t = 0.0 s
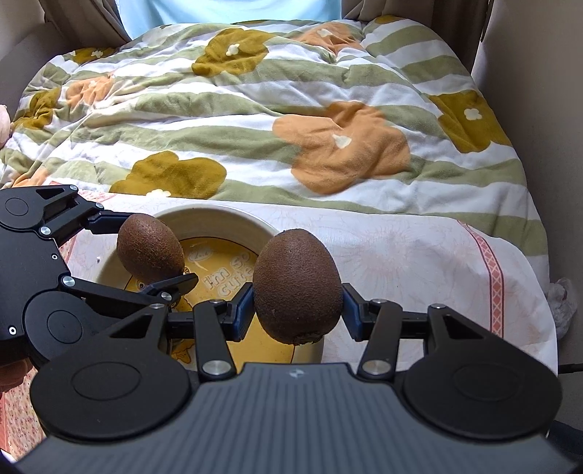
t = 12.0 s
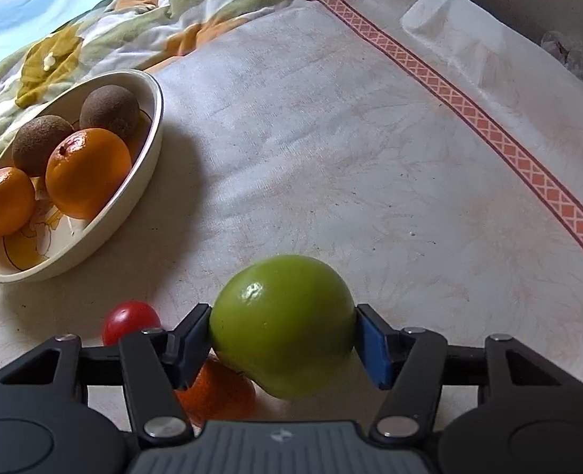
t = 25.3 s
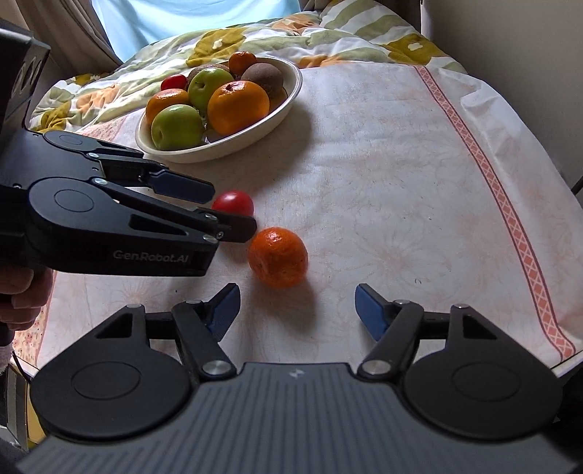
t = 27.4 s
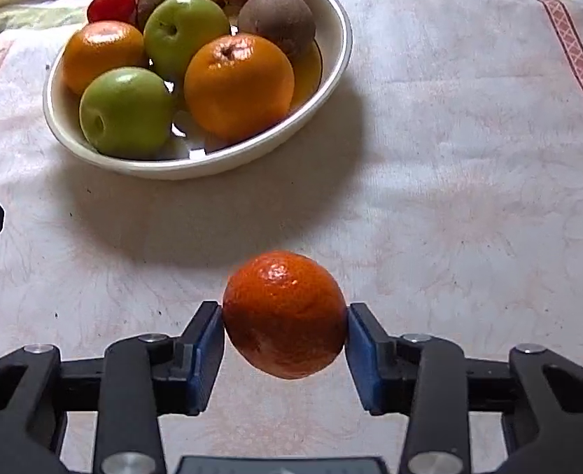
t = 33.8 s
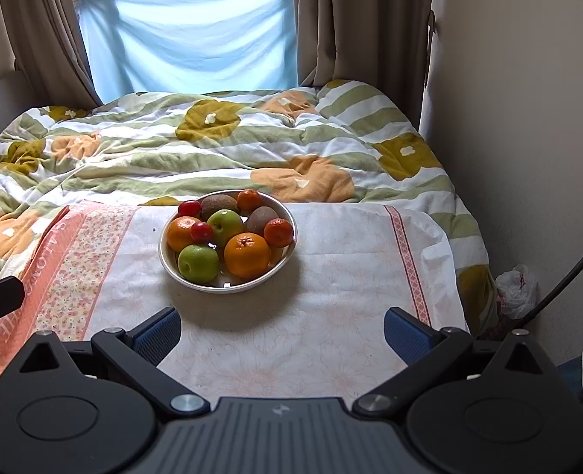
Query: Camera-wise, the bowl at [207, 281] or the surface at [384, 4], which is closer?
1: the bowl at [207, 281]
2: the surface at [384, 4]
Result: 1
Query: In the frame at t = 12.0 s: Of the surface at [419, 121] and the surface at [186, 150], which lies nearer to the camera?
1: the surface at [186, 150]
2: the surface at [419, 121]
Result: 2
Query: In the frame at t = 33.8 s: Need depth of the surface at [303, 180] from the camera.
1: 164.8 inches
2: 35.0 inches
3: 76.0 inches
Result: 2
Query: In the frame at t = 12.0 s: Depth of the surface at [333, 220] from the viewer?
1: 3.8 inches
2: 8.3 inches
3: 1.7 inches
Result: 2
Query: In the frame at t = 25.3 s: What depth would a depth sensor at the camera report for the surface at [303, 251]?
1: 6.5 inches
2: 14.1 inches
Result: 1
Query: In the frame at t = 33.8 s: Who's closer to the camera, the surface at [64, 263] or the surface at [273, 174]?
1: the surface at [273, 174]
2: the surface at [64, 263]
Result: 2
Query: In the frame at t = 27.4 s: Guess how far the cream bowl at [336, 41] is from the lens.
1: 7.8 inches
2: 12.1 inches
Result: 2
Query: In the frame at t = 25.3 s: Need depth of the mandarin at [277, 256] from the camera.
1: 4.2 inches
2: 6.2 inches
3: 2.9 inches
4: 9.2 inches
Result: 2
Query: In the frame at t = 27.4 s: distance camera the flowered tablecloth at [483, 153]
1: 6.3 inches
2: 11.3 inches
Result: 2
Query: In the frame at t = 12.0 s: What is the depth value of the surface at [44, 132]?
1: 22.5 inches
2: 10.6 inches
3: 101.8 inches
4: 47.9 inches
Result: 2
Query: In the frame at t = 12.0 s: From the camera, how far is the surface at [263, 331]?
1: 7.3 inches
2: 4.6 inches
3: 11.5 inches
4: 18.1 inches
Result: 2
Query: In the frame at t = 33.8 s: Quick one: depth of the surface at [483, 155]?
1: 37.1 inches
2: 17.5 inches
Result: 1
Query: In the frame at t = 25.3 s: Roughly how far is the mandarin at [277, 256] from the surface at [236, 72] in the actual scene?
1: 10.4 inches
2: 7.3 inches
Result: 1
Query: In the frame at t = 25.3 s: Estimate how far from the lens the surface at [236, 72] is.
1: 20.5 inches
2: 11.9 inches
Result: 2
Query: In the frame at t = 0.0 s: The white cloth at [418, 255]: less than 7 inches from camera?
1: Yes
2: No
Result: 2
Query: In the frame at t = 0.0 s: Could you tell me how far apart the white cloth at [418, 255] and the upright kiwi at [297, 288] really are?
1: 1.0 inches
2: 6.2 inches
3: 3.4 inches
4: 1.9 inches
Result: 2
